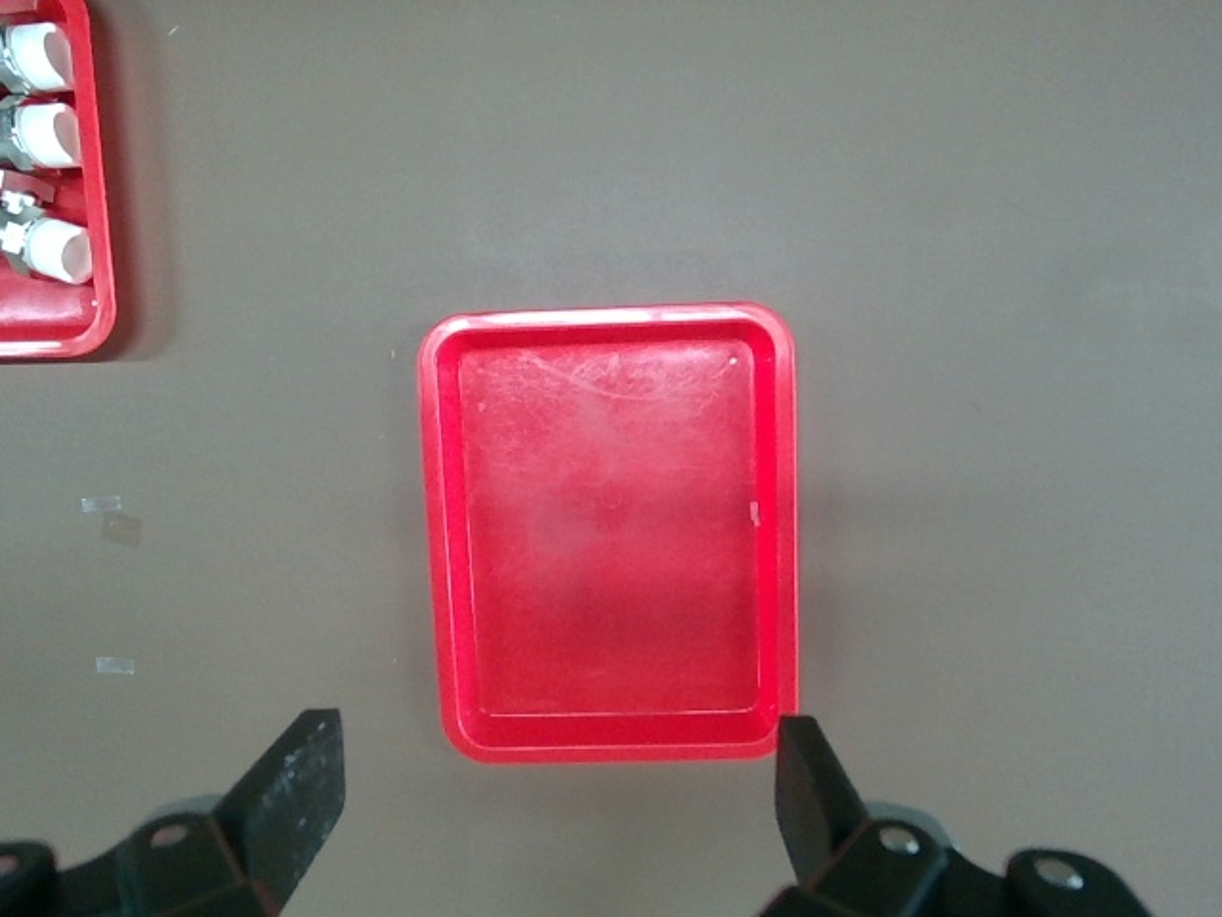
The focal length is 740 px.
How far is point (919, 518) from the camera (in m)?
0.549
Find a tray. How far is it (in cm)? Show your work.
Pixel: (621, 533)
Edge pixels: (603, 310), (623, 760)
Apparent size = sqrt((623 - 603)^2 + (760 - 310)^2) = 450 px
True size: about 33.1 cm
Distance = focal length * true size / apparent size = 740 * 33.1 / 450 = 54.4 cm
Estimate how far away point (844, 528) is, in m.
0.552
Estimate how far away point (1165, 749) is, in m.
0.561
